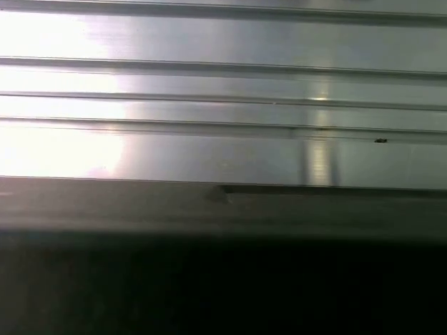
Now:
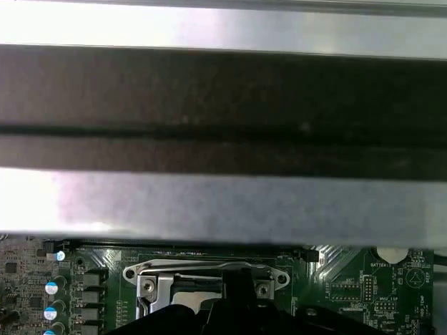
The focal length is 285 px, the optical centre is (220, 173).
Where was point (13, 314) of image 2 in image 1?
out of view
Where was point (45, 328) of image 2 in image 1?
out of view
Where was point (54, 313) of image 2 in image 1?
out of view
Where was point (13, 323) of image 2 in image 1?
out of view
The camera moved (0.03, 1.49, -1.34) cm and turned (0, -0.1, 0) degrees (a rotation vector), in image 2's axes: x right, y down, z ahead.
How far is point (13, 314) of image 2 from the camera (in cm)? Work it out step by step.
Match in image 1: out of view, so can't triangulate
Estimated depth ≈ 17.1 cm
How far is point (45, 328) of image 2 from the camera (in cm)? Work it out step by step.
Match in image 1: out of view, so can't triangulate
Estimated depth ≈ 17.4 cm
